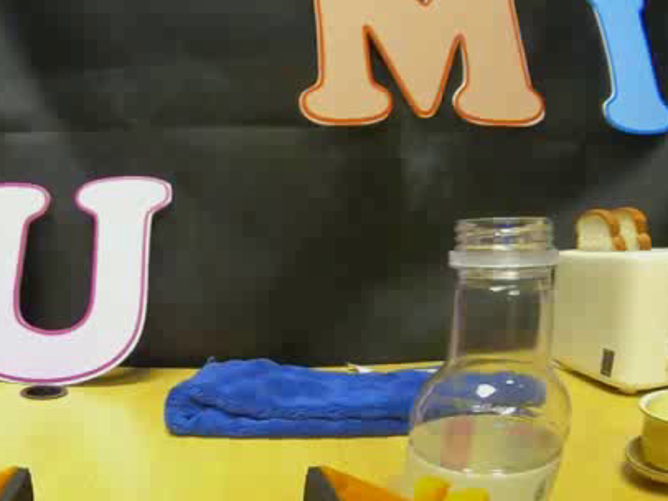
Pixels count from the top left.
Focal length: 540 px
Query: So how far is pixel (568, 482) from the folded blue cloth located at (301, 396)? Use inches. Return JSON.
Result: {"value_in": 9.4}
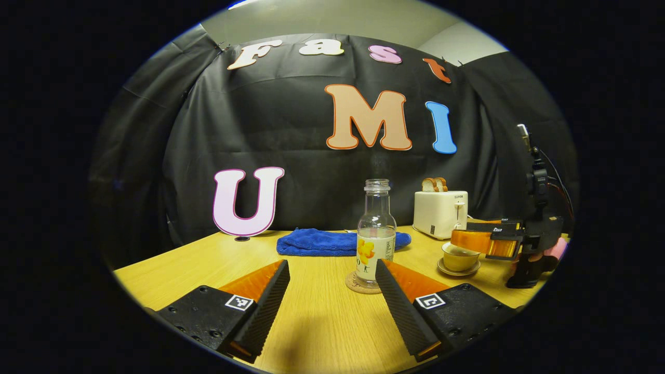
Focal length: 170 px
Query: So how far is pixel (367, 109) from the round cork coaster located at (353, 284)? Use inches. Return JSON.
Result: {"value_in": 24.9}
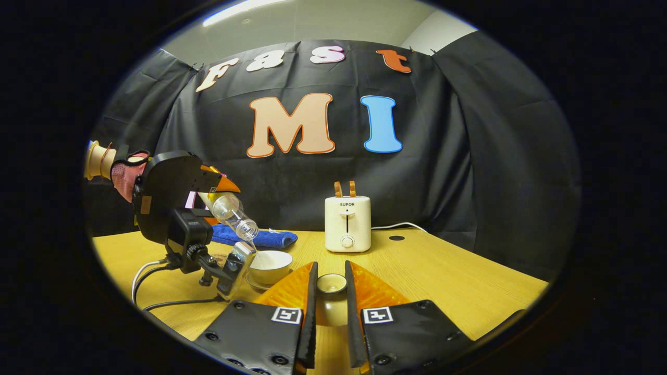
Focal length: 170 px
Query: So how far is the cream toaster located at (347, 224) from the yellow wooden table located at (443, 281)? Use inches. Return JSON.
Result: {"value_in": 11.1}
